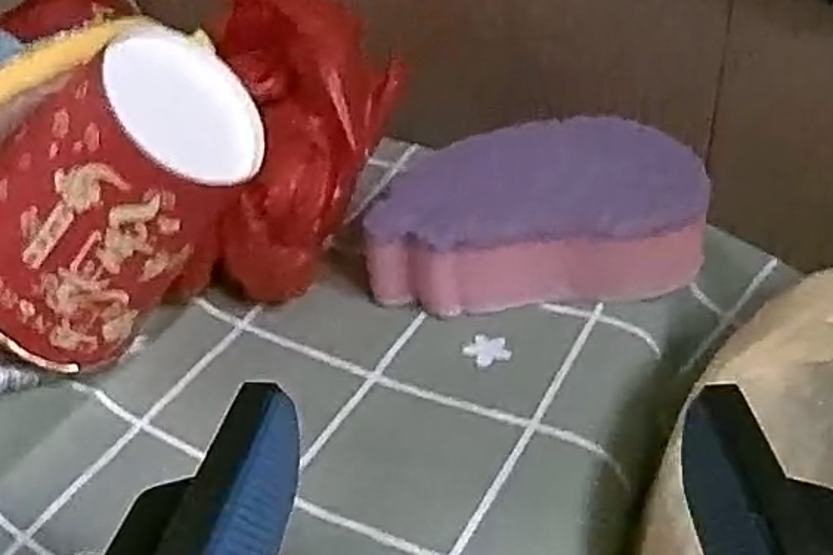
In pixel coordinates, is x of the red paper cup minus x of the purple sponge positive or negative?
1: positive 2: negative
2: negative
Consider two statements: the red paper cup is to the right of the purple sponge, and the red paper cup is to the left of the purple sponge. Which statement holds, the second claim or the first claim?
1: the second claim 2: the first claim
1: the second claim
